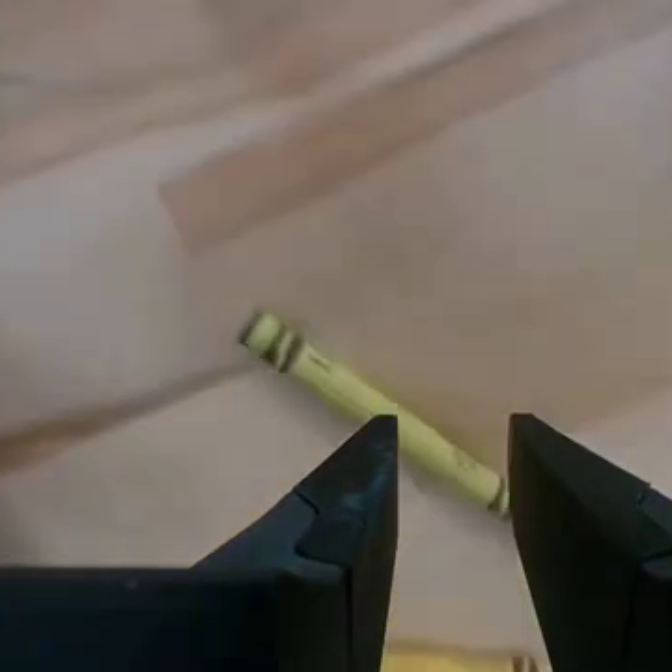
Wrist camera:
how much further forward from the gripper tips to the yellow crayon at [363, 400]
24 mm.
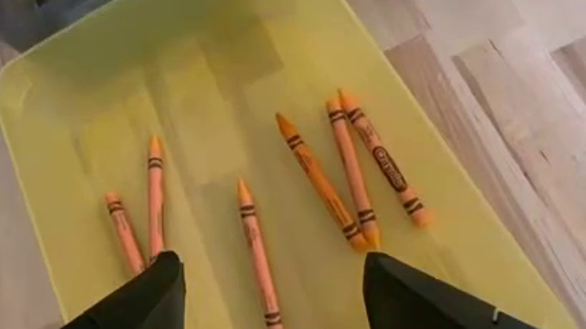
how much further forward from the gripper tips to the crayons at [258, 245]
141 mm.
